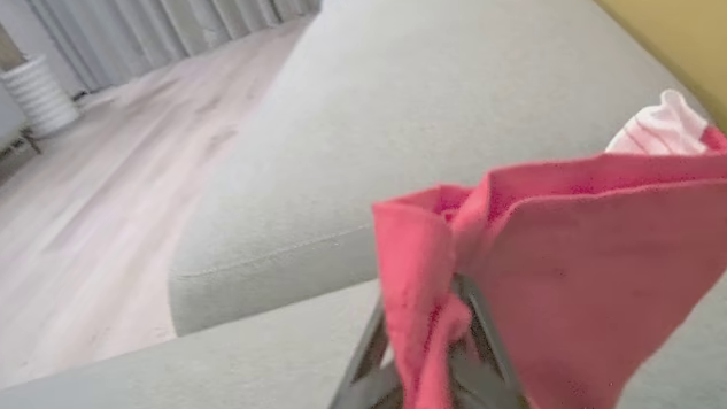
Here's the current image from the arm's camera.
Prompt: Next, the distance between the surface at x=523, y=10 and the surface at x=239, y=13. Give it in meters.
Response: around 3.112 meters

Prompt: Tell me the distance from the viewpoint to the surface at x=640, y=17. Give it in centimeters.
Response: around 71.6 centimeters

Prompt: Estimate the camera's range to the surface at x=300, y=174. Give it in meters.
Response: around 0.593 meters

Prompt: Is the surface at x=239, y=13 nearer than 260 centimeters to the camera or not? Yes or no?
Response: no

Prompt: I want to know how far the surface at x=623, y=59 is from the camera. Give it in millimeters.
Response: around 570 millimeters

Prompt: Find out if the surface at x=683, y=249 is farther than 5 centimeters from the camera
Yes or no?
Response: yes

